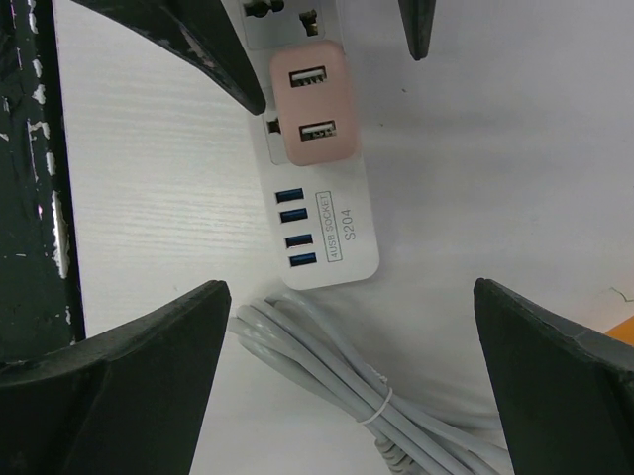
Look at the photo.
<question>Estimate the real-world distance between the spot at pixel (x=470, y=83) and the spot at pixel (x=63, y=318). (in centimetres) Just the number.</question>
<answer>25.3</answer>
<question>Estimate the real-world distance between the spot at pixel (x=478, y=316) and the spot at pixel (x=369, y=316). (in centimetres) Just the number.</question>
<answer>10.5</answer>
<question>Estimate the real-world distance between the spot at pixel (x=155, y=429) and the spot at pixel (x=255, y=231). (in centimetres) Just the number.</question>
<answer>14.3</answer>
